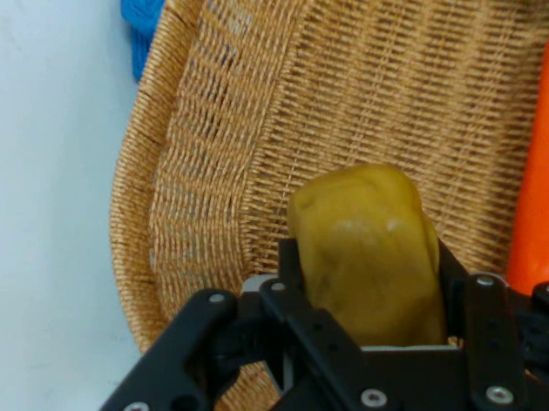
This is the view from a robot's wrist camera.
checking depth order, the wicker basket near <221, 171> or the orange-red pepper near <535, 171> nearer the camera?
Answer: The orange-red pepper
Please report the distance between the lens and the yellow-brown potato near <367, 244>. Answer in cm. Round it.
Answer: 16 centimeters
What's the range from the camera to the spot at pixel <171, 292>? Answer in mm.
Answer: 286 millimeters
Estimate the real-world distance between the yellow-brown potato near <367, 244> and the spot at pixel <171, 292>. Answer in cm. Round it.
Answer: 15 centimeters
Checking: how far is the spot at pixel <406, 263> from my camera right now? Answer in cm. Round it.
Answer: 16 centimeters
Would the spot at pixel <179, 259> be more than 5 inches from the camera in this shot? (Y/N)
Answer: Y
